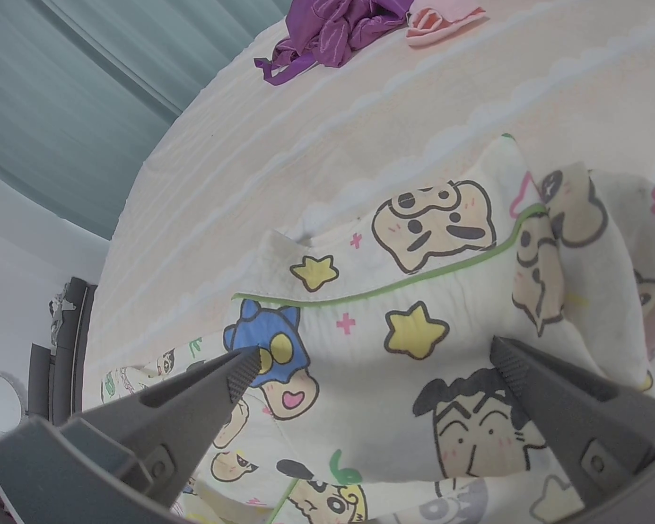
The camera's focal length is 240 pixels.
Report the point-to-point distance between the spot at (443, 274) and the spot at (499, 250). (Unit: millimetres) Reply in plain English. The real-world distance between the spot at (443, 274) and the spot at (499, 250) is approximately 20 mm.
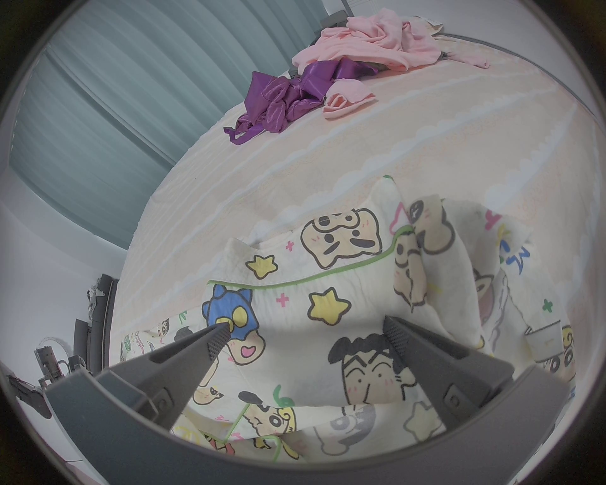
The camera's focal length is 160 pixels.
Report the point-to-point distance between the spot at (279, 116) and the spot at (226, 307). (Unit: millimetres) Reply in plain English. The real-world distance between the spot at (279, 116) and the spot at (226, 307) is approximately 257 mm.
